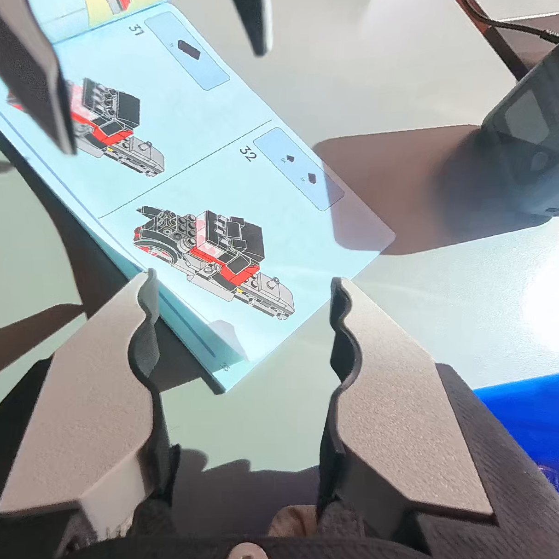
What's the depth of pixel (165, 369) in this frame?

About 14.7 cm.

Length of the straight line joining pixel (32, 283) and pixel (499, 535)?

About 16.8 cm.

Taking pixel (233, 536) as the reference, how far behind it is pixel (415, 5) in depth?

About 18.3 cm.

